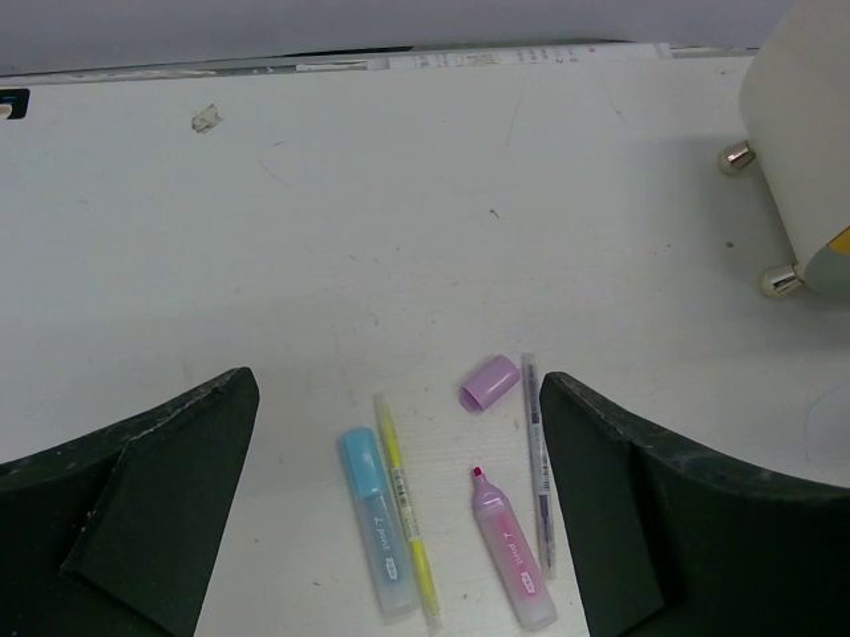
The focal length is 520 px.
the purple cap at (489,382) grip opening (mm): 23
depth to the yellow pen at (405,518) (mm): 343
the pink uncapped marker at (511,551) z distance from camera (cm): 33.2
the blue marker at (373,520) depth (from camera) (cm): 33.6
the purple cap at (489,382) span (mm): 46
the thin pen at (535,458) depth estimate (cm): 36.5
